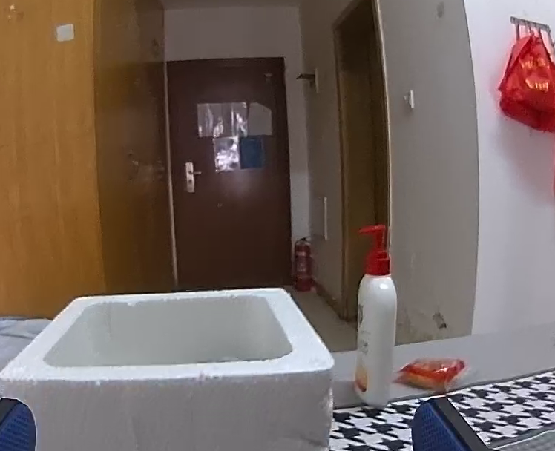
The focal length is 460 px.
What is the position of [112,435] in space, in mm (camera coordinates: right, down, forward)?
(-83, 107, 204)

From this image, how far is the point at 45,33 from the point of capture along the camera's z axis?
1299mm

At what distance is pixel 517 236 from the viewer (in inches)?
59.08

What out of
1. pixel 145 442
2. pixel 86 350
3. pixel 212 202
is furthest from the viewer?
pixel 212 202

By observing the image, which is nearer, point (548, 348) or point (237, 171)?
point (548, 348)

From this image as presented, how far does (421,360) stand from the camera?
0.56 m

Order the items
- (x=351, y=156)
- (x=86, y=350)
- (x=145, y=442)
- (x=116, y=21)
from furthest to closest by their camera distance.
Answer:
1. (x=351, y=156)
2. (x=116, y=21)
3. (x=86, y=350)
4. (x=145, y=442)

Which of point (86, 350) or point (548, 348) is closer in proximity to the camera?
point (86, 350)

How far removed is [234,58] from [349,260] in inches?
81.69

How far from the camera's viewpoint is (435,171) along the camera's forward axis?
5.837 feet

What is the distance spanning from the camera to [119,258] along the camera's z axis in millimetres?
1687

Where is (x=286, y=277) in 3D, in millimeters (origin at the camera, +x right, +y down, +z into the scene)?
(79, 471, 4111)

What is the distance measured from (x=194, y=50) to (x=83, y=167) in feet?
9.19

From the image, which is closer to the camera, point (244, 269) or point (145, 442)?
point (145, 442)

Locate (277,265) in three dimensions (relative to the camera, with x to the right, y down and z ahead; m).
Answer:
(0.005, 0.362, 4.092)

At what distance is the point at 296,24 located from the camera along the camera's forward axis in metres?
3.91

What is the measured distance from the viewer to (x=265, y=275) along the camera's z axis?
408.3cm

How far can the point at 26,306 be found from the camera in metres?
1.39

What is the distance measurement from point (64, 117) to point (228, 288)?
2.87 m

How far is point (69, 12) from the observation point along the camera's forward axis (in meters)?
1.30

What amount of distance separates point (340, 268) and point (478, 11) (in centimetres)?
210.7

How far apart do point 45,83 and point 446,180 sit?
1487mm

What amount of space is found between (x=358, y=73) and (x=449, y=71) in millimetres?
1348
